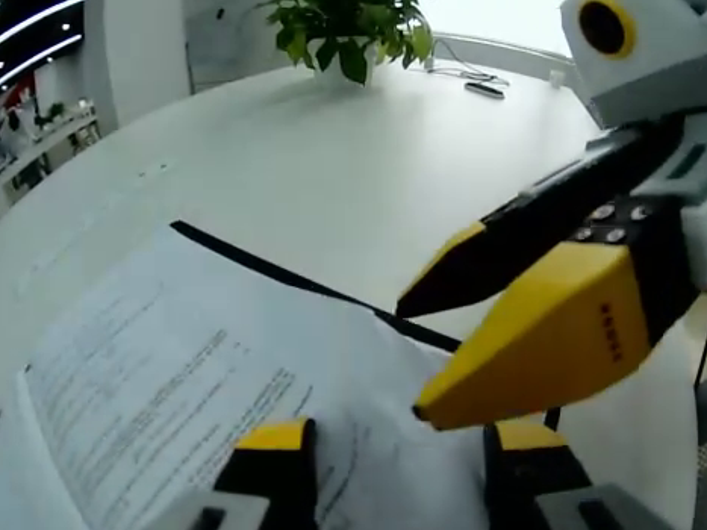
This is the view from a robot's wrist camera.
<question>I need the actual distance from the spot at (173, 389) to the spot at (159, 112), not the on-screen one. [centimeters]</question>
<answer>That's roughly 92.4 centimeters.</answer>
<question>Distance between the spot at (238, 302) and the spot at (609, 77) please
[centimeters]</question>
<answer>Straight line: 21.5 centimeters.</answer>
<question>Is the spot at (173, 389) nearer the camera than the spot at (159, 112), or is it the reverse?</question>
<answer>The spot at (173, 389) is closer.</answer>
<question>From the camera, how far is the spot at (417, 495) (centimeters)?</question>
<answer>Maybe 9.3 centimeters.</answer>
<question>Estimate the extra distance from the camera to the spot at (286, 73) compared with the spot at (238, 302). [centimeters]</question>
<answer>Around 81.1 centimeters, I think.</answer>
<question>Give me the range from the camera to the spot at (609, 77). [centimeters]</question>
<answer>Roughly 7.8 centimeters.</answer>
